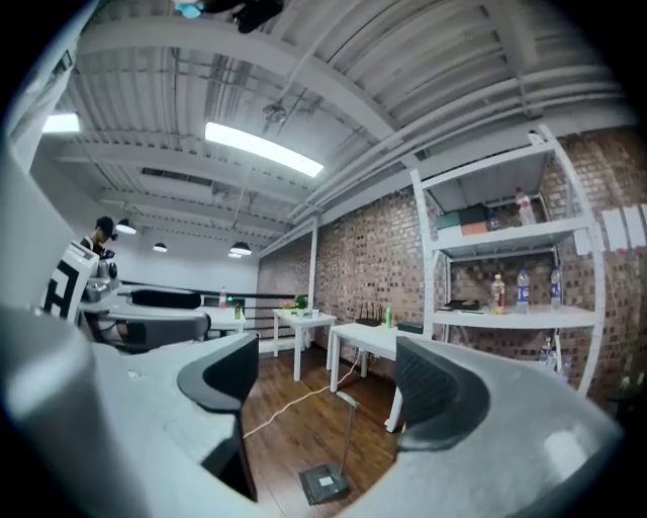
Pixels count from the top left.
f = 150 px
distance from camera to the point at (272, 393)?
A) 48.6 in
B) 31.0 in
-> A
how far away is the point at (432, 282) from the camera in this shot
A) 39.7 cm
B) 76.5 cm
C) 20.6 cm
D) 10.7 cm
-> B
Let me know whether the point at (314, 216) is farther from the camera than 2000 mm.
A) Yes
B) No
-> A
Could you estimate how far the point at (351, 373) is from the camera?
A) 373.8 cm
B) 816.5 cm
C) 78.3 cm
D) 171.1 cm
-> D
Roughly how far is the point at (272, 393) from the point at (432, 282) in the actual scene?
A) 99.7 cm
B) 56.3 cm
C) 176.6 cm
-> C
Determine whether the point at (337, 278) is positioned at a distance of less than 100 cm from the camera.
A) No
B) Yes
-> A
